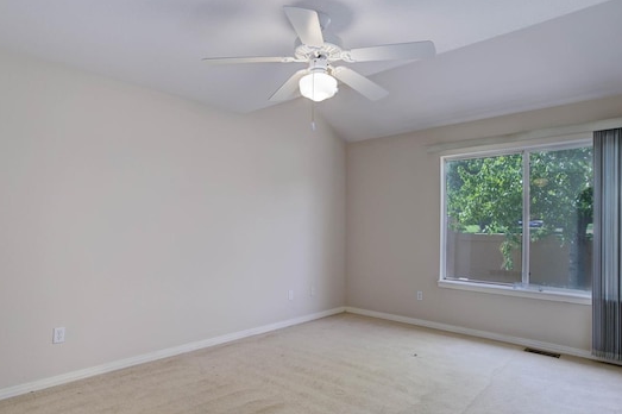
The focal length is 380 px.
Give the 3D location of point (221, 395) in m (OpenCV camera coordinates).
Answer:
(-0.64, 1.36, 2.74)

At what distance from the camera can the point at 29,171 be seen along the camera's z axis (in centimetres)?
287

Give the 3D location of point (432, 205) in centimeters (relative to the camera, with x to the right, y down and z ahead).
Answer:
(151, -2, 478)

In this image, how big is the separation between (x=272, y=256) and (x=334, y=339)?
1.20 metres

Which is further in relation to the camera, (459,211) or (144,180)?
(459,211)

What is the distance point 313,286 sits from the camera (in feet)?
16.8

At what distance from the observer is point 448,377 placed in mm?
3081

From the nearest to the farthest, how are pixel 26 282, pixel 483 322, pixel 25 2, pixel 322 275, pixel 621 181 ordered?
pixel 25 2
pixel 26 282
pixel 621 181
pixel 483 322
pixel 322 275

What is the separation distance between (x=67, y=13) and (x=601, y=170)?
439 cm

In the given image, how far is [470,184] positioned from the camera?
460 cm

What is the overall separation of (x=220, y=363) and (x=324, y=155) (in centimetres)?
308

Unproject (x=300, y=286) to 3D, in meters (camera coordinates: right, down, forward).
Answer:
(-0.14, 1.02, 4.93)

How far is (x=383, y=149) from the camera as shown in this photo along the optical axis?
5280mm

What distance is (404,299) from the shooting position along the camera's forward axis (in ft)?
16.3

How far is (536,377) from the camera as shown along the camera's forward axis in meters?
3.09

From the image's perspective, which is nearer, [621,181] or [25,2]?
[25,2]

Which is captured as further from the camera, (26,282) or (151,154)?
(151,154)

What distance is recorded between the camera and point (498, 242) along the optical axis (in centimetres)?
436

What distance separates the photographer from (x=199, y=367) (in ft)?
10.8

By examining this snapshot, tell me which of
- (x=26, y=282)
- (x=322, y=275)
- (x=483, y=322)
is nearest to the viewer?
(x=26, y=282)

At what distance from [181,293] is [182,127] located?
1.62 meters

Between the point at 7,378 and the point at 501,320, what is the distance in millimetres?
4480

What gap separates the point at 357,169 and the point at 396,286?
1736 millimetres
